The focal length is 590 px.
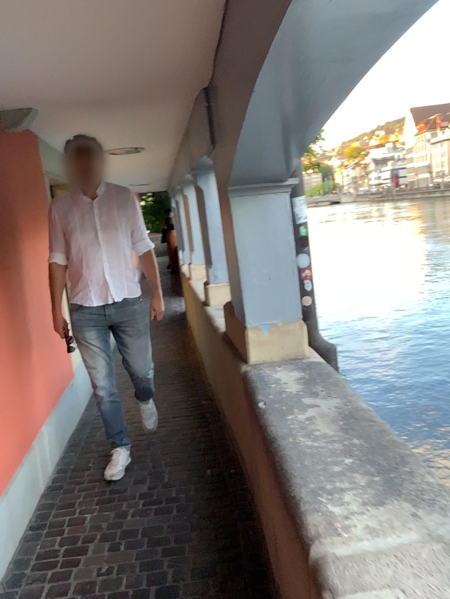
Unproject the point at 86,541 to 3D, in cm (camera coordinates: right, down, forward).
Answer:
(-63, 110, 270)

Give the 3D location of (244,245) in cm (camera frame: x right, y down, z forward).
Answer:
(9, -27, 291)

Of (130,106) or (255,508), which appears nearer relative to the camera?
(255,508)

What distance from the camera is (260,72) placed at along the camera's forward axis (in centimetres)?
144

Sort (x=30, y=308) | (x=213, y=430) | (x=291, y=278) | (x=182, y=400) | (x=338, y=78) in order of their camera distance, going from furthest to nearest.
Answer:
1. (x=182, y=400)
2. (x=213, y=430)
3. (x=30, y=308)
4. (x=291, y=278)
5. (x=338, y=78)

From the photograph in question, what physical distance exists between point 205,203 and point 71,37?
2.68 m

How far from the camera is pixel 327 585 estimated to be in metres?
1.22

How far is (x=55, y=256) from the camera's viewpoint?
354 cm

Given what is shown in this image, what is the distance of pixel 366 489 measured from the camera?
1576 mm

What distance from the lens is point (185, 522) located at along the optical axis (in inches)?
110

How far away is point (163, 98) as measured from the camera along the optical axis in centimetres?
310

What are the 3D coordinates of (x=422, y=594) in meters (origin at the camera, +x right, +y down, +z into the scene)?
(0.38, 0.57, 1.15)

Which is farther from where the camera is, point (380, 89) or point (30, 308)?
point (30, 308)

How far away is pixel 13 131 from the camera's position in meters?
3.44

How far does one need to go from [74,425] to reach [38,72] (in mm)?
2665

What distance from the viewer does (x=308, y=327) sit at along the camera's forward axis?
3.09 m

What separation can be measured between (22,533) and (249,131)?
2138 mm

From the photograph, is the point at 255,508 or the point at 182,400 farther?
the point at 182,400

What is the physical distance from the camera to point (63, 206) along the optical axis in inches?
135

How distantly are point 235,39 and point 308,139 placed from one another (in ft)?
1.71

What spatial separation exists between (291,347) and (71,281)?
1415 millimetres

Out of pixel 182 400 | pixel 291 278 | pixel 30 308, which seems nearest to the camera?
pixel 291 278

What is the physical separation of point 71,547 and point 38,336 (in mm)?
1359
